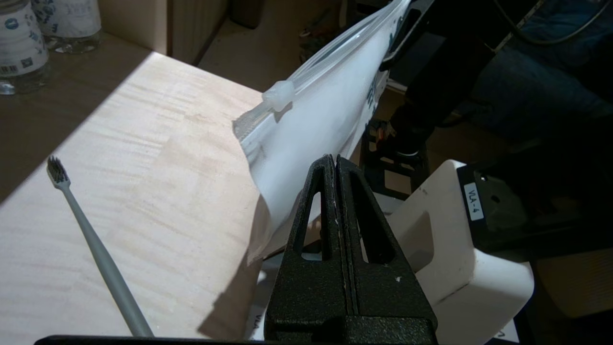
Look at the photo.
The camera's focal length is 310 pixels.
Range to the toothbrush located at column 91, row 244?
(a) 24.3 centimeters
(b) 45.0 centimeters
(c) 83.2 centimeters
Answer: (a)
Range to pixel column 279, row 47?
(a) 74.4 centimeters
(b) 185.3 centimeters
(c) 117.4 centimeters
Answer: (b)
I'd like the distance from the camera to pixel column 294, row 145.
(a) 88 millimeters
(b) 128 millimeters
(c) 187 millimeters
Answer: (b)
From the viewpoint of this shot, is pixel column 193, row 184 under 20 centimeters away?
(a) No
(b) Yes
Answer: (a)
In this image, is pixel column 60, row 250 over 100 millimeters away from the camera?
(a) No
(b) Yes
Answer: (b)
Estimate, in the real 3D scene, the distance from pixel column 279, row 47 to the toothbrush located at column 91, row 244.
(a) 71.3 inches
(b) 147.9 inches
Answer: (a)
